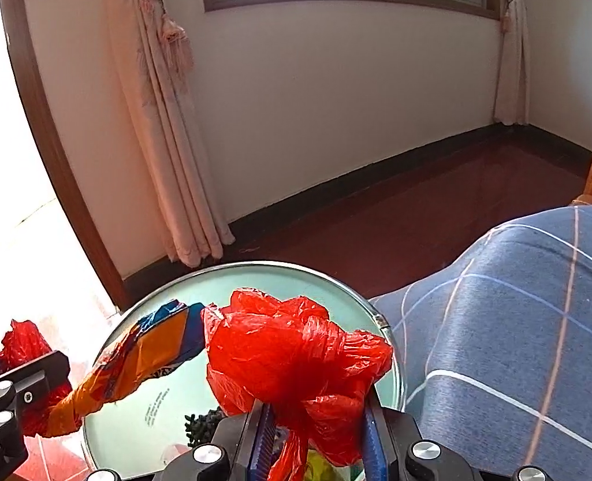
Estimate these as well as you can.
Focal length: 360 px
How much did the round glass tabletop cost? The photo can't show that.
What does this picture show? A gripper holds a crumpled red plastic bag over a round glass tabletop in a room with pink curtains.
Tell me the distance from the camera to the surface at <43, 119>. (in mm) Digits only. 751
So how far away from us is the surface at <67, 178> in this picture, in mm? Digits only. 871
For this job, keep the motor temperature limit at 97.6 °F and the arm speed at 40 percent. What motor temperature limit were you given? 97.6 °F
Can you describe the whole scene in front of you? Your gripper is at a round, pale green glass tabletop, with a crumpled red plastic bag between its jaws and a colourful twisted piece of material to the left. A blue checked cloth is on the right, and behind are a pale wall, pinkish curtains and a dark red floor. Bright light comes in from the left.
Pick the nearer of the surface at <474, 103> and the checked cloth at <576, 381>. checked cloth at <576, 381>
